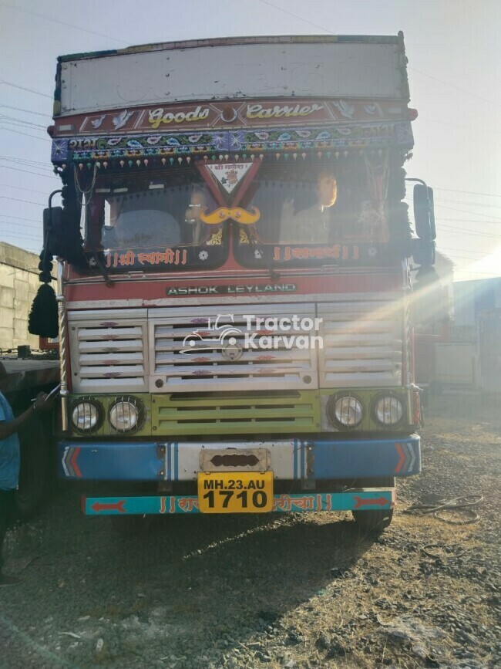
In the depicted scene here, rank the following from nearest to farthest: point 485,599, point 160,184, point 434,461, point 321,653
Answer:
point 321,653 → point 485,599 → point 160,184 → point 434,461

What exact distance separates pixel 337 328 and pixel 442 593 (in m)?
1.89

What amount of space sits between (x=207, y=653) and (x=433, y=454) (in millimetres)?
5947

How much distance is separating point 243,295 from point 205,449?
3.60 feet

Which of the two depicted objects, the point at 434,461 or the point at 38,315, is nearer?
the point at 38,315

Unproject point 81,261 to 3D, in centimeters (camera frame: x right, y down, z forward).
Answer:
(-126, -54, 393)

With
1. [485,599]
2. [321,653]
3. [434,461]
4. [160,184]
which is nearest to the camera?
[321,653]

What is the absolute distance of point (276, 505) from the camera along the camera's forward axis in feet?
11.9

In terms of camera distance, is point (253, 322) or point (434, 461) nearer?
point (253, 322)

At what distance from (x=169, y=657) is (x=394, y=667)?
3.90ft

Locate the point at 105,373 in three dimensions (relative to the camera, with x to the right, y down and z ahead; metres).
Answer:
(-1.04, 0.28, 3.78)

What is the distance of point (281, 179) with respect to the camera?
407 cm

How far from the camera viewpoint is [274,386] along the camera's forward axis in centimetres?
368

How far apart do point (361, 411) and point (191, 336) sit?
1308 mm

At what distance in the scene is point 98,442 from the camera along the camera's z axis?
3752 mm

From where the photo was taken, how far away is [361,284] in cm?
378

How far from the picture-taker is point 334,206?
159 inches

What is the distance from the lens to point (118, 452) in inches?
143

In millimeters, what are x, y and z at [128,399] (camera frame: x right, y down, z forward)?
(-860, 456, 3727)

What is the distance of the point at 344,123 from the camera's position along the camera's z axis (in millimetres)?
3943

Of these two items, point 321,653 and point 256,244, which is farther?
point 256,244

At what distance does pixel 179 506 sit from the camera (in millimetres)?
3617

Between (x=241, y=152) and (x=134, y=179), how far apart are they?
2.94 feet
